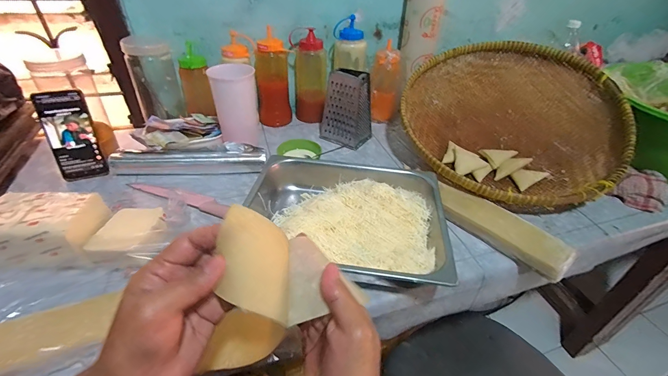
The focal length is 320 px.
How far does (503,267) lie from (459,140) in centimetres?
35.8

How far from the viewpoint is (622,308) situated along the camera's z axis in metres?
0.983

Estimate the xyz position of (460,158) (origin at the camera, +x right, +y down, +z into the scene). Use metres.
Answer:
(0.272, -0.064, 0.690)

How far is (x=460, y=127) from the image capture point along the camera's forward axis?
787mm

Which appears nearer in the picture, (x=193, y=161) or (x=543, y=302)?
(x=193, y=161)

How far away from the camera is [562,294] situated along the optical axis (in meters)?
1.200

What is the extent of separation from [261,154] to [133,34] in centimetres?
39.3

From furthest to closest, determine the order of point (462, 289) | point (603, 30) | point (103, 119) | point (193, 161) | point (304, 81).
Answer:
point (603, 30) > point (304, 81) > point (103, 119) > point (193, 161) > point (462, 289)

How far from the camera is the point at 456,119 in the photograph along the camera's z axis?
2.605 ft

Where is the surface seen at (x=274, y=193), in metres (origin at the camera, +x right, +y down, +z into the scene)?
(-0.112, 0.010, 0.607)

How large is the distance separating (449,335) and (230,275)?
0.915 metres

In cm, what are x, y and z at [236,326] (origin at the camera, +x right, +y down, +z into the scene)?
(-11.8, 16.6, 38.6)

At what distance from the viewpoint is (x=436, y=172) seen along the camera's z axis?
2.019ft

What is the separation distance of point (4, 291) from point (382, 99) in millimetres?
806

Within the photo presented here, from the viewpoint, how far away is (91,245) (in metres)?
0.465

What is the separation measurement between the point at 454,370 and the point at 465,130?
656 mm

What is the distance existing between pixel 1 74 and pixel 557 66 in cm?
120.0

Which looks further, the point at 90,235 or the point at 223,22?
the point at 223,22

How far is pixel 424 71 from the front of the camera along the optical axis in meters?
0.778

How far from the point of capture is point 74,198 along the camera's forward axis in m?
0.477

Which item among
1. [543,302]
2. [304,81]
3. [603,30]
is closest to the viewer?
[304,81]

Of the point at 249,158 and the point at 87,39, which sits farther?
the point at 87,39

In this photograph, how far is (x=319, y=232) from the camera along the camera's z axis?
507 mm
